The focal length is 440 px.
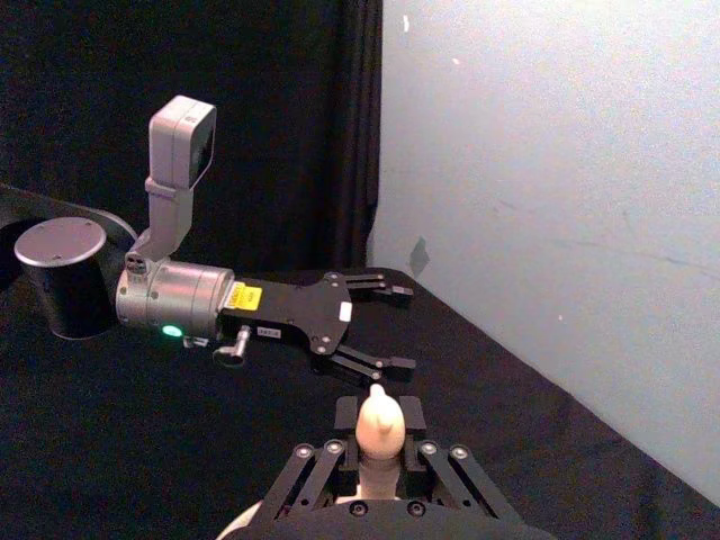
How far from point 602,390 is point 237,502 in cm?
37.3

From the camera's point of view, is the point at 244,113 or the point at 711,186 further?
the point at 244,113

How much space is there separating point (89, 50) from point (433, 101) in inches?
23.11

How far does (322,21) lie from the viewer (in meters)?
0.874

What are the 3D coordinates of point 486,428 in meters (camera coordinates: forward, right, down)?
(0.434, 0.127, 0.155)

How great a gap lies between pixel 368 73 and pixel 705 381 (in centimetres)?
78.1

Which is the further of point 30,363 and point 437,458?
point 30,363

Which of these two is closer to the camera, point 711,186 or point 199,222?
point 711,186

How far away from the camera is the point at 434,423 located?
439 millimetres

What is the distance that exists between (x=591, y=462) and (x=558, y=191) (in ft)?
0.935

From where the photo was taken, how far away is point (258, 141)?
0.894 meters

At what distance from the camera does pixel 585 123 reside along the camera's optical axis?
462mm

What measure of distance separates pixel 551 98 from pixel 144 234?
451mm

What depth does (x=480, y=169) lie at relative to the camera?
2.075 ft

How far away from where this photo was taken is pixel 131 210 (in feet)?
2.757

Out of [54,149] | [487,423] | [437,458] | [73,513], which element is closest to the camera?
[437,458]

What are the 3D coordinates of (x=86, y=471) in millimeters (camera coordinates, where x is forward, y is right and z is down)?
(351, -217, 162)

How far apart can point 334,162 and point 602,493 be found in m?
0.772

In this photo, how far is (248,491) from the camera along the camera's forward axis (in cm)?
34.9

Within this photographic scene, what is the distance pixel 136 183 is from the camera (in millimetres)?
830

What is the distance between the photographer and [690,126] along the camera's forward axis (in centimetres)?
36.7

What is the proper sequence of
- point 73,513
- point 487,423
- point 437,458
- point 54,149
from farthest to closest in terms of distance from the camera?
point 54,149, point 487,423, point 73,513, point 437,458

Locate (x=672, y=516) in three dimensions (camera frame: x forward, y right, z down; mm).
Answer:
(340, 244, 191)
